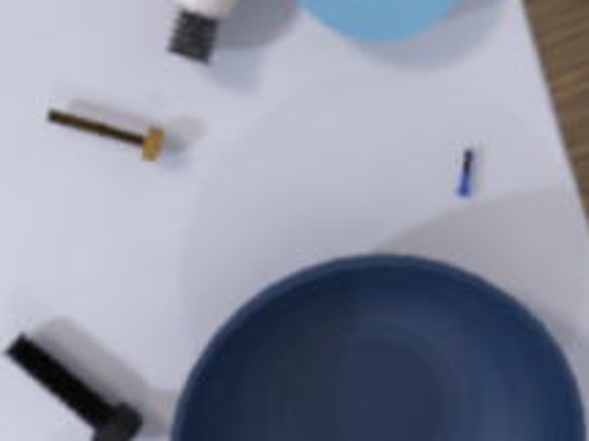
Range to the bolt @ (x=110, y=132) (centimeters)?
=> 30.6 cm
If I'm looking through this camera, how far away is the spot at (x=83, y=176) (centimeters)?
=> 31.7 cm
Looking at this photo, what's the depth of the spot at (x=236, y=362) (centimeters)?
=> 31.9 cm
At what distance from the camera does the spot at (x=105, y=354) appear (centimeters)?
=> 33.3 cm
